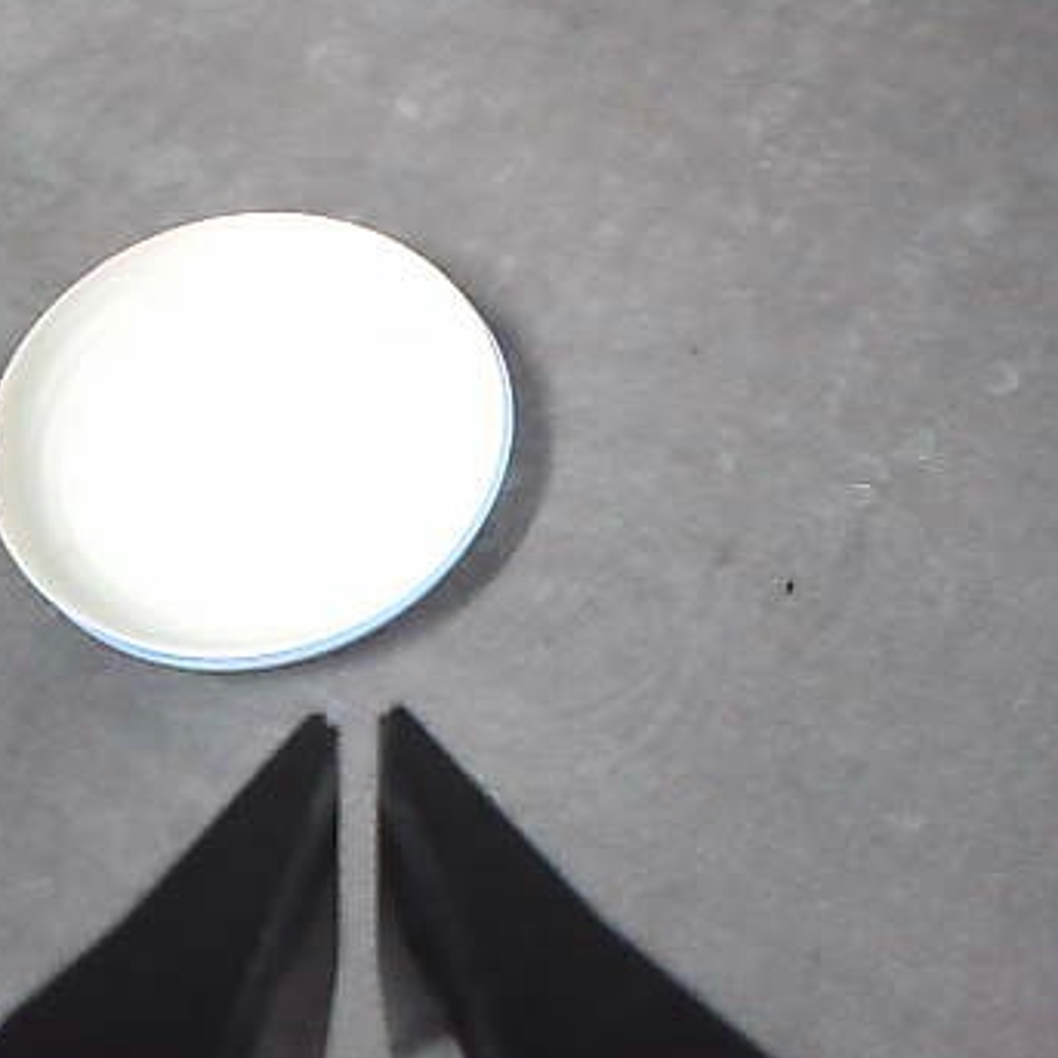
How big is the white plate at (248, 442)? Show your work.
Actual size: about 19.7 cm
Opposite edges: (71, 616), (424, 262)
Size in the image = sqrt((424 - 71)^2 + (616 - 262)^2) = 500 px
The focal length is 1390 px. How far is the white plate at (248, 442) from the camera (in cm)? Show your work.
Depth = focal length * actual size / size in the image = 1390 * 19.7 / 500 = 54.8 cm
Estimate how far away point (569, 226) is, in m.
0.597
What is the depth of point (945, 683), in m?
0.455
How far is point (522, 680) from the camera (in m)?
0.483
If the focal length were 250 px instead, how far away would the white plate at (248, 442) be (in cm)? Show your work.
Depth = focal length * actual size / size in the image = 250 * 19.7 / 500 = 9.8 cm
